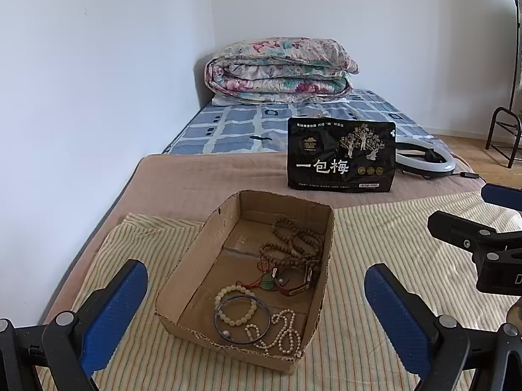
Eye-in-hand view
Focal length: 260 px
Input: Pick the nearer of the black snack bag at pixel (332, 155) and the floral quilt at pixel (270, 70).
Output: The black snack bag
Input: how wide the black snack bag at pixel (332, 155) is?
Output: 15 cm
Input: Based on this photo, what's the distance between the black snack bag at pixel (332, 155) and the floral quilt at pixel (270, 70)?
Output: 81 cm
